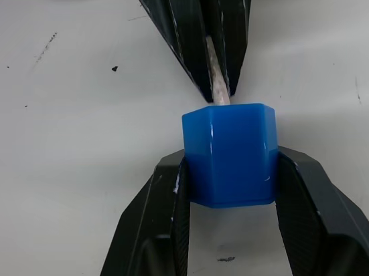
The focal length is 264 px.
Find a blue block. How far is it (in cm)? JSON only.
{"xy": [229, 153], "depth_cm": 7.7}
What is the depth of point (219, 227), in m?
0.09
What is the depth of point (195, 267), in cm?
9.1
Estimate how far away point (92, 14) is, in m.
0.11
